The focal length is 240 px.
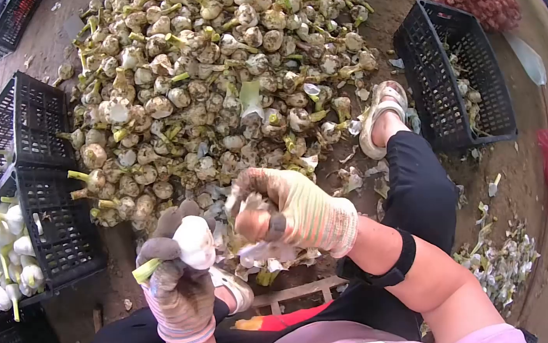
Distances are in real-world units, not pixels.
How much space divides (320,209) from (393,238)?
0.095 metres

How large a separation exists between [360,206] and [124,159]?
62.9 cm

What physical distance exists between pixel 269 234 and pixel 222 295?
1.362 feet

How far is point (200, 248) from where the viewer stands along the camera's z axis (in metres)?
0.186

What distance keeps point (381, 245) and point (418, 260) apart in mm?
59

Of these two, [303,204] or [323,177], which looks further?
[323,177]

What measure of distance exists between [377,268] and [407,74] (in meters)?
0.705

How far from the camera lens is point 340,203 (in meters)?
0.237

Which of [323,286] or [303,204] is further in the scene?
[323,286]

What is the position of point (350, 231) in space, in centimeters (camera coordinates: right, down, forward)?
(7.3, 5.6, 21.5)

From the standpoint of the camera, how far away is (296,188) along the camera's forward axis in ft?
0.722

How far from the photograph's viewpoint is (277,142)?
1.978 ft

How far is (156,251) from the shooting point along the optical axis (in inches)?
7.14

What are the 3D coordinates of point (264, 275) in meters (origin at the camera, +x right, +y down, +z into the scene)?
(-0.020, 0.274, 0.589)

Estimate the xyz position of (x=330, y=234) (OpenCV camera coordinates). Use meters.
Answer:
(0.054, 0.058, 0.215)

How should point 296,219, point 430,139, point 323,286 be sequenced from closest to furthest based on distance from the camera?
1. point 296,219
2. point 323,286
3. point 430,139

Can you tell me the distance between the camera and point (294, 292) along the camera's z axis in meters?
0.569

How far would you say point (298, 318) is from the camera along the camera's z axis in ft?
1.370

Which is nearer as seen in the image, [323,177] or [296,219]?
[296,219]

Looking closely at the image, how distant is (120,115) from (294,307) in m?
0.656

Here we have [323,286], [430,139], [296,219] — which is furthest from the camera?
[430,139]

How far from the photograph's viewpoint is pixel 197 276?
9.18 inches

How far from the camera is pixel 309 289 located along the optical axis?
56.7 centimetres
